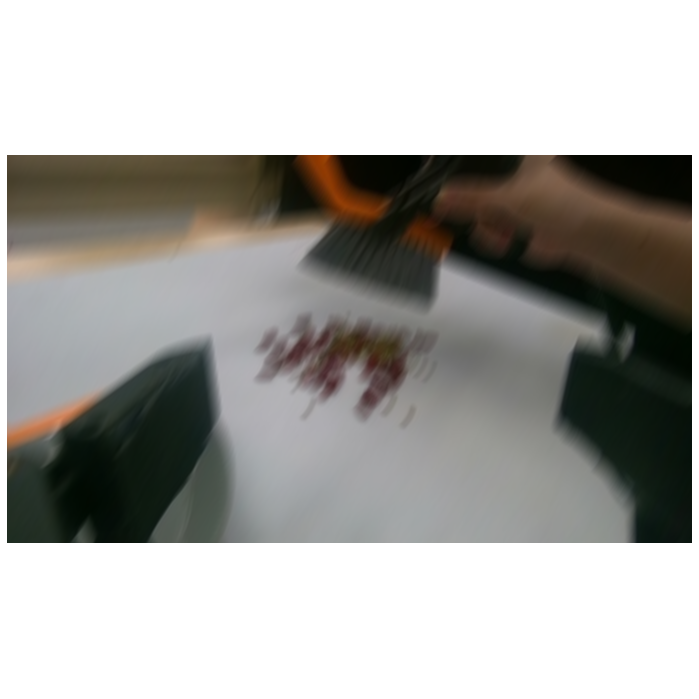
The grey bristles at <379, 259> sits 336 mm from the camera.
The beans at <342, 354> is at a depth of 316 mm.
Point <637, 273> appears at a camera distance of 285 mm.
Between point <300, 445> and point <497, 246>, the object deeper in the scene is point <497, 246>.
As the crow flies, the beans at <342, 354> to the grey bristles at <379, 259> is 99 mm.
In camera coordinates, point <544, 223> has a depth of 277 mm.
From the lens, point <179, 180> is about 1496 mm away.
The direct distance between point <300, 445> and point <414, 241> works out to 219 mm.
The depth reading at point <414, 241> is 335 mm.
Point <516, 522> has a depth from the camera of 211 mm.
